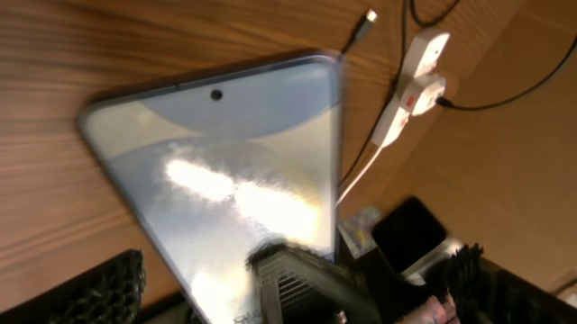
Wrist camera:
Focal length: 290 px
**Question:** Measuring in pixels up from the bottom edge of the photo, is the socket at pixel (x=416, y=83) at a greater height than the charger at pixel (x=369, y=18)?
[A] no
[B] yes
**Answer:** A

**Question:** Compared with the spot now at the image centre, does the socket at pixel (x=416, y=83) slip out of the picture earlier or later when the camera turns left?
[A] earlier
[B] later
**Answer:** A

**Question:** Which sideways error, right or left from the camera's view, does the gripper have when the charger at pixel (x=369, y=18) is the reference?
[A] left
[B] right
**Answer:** A

